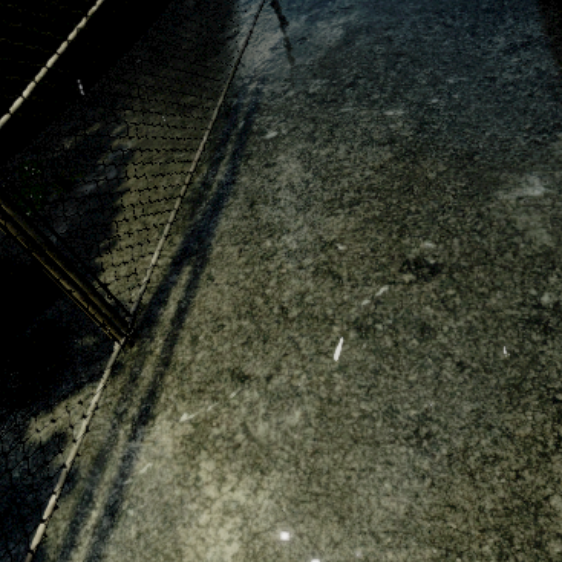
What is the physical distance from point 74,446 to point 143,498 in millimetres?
537

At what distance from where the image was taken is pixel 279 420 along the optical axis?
2.53m

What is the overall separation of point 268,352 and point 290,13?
4531 millimetres

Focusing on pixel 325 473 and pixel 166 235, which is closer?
pixel 325 473

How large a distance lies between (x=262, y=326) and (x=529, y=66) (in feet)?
10.2

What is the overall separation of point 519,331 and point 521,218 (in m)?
0.78

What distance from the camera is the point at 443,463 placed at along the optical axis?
2293mm

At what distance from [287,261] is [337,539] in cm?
169

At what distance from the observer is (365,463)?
2334mm

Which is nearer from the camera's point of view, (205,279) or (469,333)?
(469,333)

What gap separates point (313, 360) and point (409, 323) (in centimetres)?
57

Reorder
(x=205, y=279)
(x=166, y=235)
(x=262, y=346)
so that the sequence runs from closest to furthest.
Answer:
(x=262, y=346)
(x=205, y=279)
(x=166, y=235)

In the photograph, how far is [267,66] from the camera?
16.7ft

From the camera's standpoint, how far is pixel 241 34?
584cm

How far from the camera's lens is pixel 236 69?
5.09m

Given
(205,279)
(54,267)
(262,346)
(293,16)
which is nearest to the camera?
(54,267)

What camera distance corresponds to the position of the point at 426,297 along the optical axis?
113 inches

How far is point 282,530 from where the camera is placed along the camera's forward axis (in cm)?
218

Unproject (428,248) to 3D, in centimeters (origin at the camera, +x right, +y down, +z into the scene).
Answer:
(86, -19, 306)

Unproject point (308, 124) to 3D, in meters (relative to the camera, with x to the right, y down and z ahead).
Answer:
(0.21, -1.29, 4.17)

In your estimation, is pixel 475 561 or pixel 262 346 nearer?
pixel 475 561

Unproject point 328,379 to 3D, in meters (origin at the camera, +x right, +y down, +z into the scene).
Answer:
(0.24, 0.52, 2.62)

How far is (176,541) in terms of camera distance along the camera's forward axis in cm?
228
